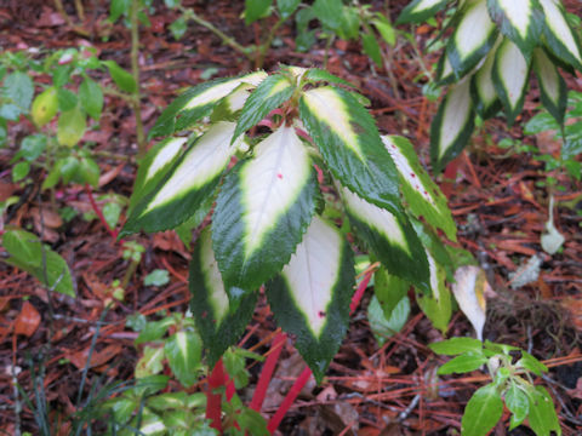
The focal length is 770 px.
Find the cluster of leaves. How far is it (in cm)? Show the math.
Location: (289, 205)
Endpoints: (153, 135), (449, 297)
Apparent size = √((449 - 153)² + (297 - 135)²) = 337 px
True size ≈ 22.6 cm
Depth = focal length · true size / apparent size = 770 · 22.6 / 337 = 51.6 cm
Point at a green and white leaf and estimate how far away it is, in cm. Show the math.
Location: (264, 210)
Endpoints: (234, 286), (294, 128)
Apparent size = √((294 - 234)² + (286 - 128)²) = 169 px
True size ≈ 10.4 cm
Depth = focal length · true size / apparent size = 770 · 10.4 / 169 = 47.4 cm
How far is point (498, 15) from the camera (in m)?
0.707
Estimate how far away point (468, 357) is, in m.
0.595
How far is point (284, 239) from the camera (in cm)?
46.4
